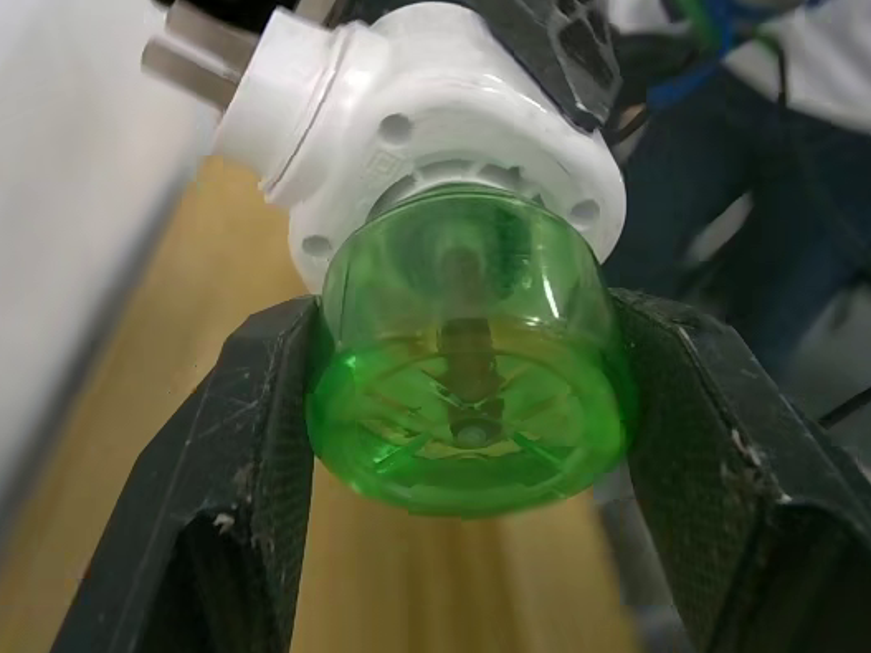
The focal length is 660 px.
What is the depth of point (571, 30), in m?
0.121
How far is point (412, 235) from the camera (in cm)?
9.1
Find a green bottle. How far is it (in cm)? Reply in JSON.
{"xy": [471, 394], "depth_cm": 8.2}
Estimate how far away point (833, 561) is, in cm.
5.7
